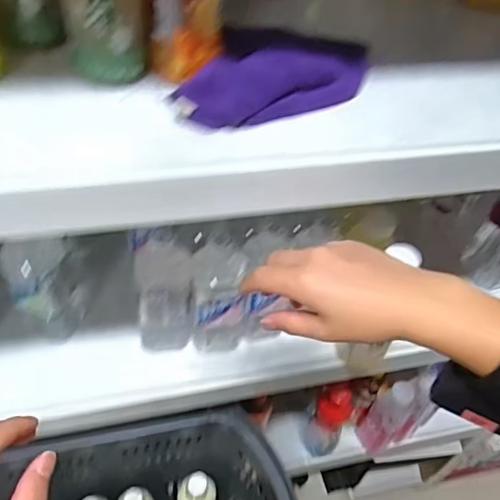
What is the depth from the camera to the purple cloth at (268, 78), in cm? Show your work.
Opposite edges: (171, 94), (357, 94)
Physical span across the view ≈ 16.1 cm
Span in pixels = 357 - 171 = 186 px
Focal length ≈ 510 px
Depth = focal length * physical span / span in pixels = 510 * 16.1 / 186 = 44.1 cm
